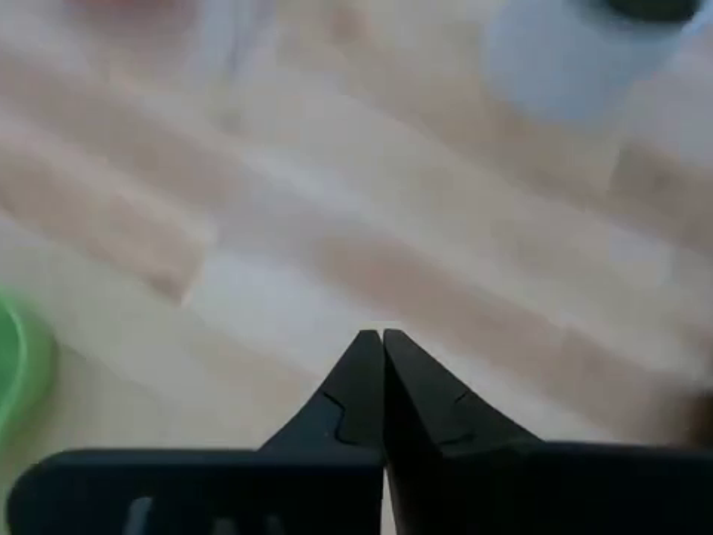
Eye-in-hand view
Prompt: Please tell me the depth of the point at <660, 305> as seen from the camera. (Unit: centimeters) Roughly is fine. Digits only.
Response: 29

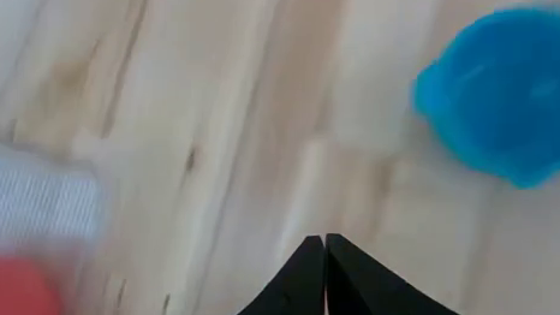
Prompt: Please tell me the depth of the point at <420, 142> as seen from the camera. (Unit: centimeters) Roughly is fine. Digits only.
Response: 19

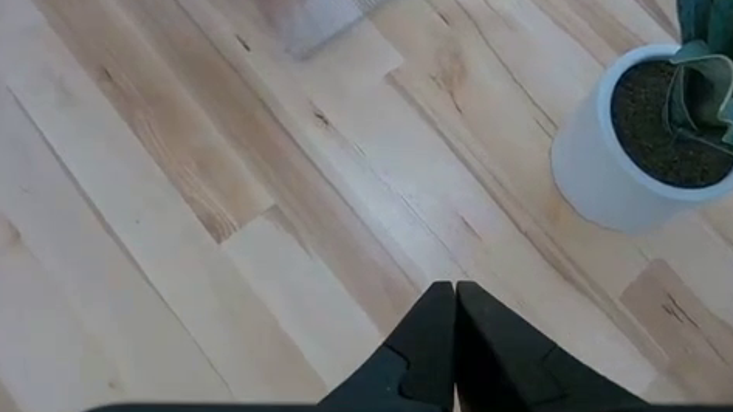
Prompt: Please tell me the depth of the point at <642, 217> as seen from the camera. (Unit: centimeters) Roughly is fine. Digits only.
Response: 29

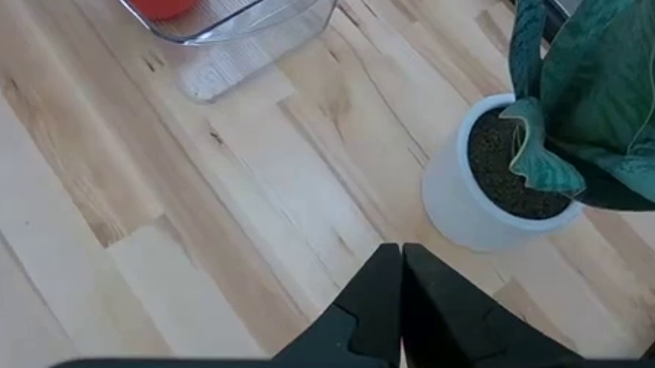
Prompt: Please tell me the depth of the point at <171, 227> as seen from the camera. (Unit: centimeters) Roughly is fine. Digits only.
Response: 33

